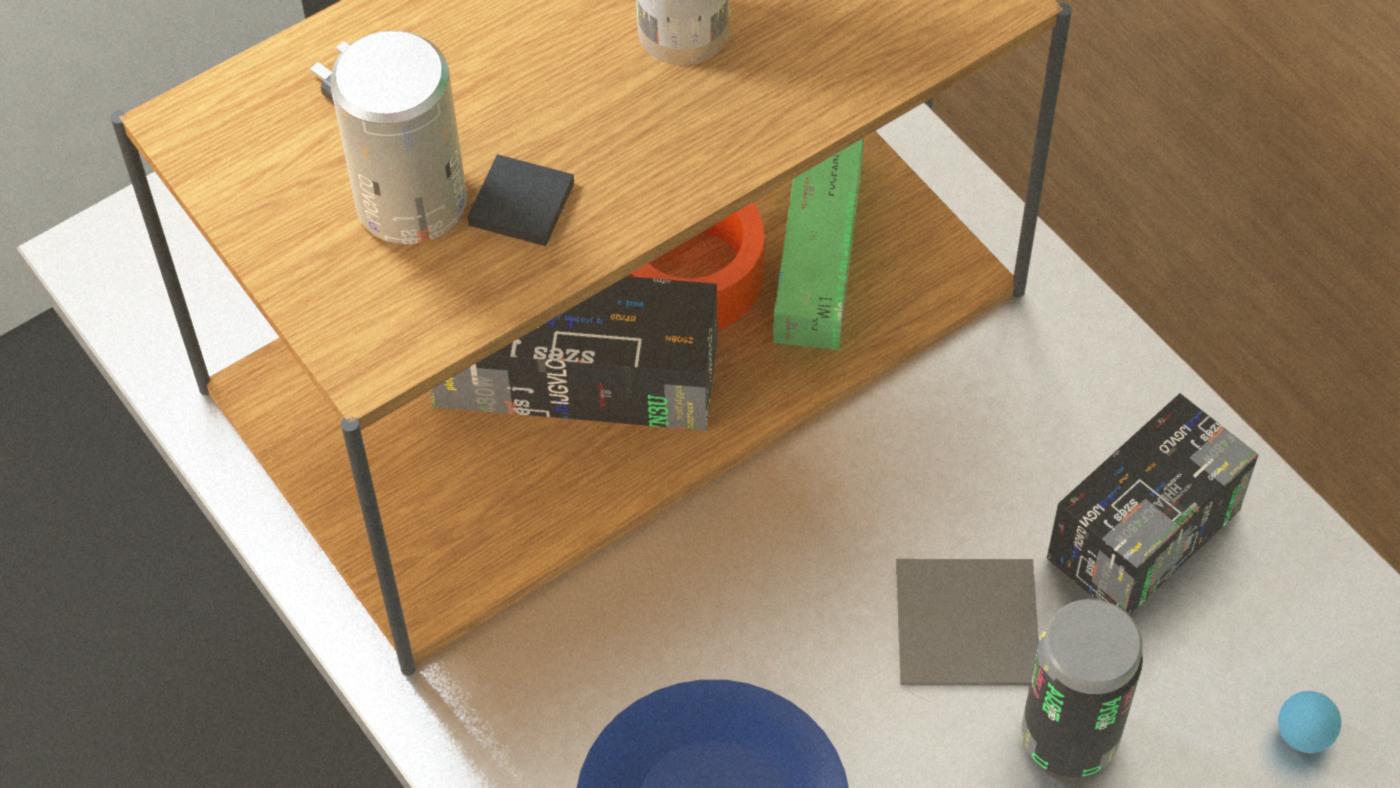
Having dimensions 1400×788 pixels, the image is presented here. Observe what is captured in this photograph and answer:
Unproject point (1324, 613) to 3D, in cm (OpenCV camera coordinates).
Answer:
(41.7, 14.7, 172.9)

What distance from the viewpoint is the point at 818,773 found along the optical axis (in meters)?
1.66

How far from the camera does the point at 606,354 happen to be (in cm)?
174.3

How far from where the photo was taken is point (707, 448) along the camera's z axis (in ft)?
5.87

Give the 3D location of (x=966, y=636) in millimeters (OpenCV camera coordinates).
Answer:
(177, 161, 1717)

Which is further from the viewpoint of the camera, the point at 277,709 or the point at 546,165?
the point at 277,709

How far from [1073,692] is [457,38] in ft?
1.81

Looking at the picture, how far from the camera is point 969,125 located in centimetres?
259.8

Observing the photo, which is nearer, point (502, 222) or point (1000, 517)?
point (502, 222)

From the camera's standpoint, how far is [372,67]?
4.708ft

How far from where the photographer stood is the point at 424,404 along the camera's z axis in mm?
1811

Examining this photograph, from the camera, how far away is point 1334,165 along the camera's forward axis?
2.10m

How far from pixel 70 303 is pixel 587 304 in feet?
1.30

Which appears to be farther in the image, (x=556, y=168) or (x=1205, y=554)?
(x=1205, y=554)

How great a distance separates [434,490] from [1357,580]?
0.63 meters

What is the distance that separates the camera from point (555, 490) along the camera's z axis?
1.77m

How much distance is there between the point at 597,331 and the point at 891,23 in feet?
1.00

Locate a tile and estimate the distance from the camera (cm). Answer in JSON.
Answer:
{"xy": [966, 621], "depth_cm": 172.3}
